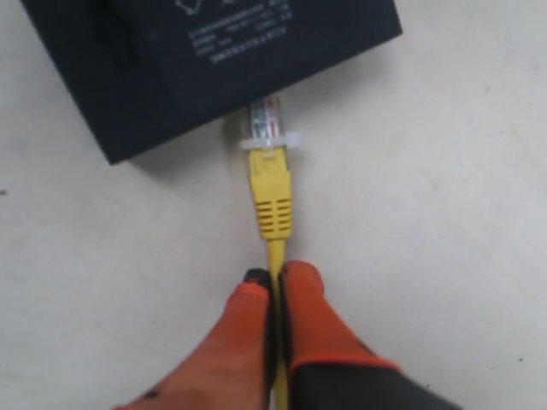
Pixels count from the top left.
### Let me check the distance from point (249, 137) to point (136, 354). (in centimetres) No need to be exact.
8 centimetres

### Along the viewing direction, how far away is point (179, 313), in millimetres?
133 millimetres

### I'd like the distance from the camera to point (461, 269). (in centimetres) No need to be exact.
17 centimetres

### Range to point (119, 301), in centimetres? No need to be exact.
13 centimetres

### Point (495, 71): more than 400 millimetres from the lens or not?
no

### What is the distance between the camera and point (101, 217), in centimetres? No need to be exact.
12 centimetres

